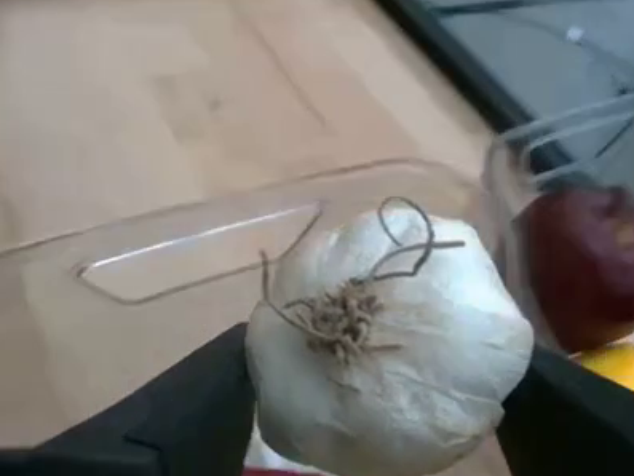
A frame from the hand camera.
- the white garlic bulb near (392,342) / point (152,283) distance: 7 inches
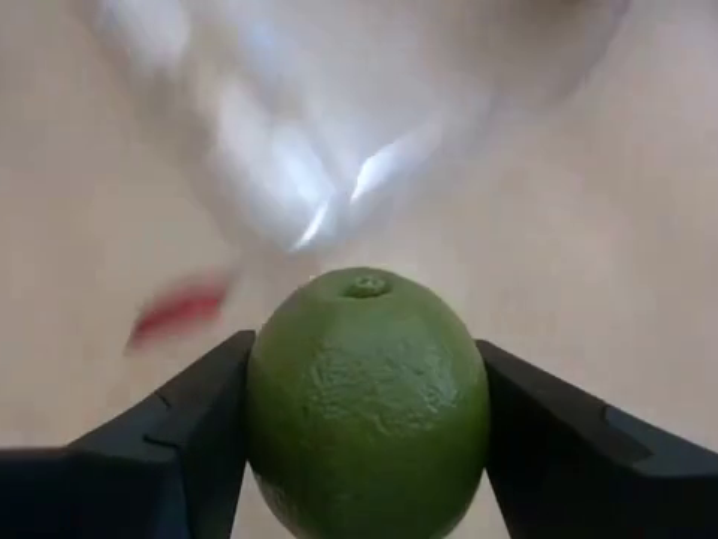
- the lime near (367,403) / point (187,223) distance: 8 inches
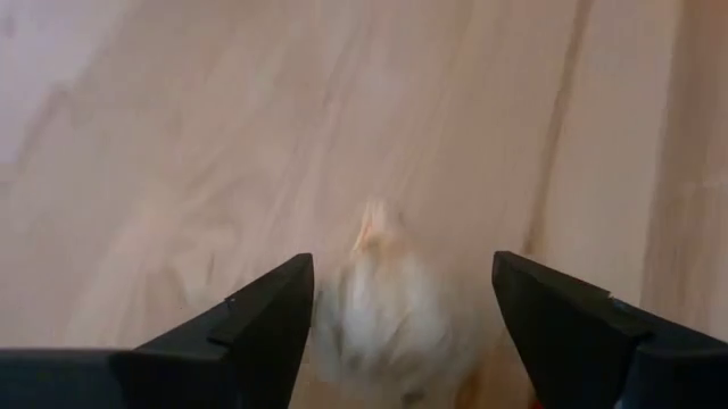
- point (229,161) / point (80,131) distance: 2 inches
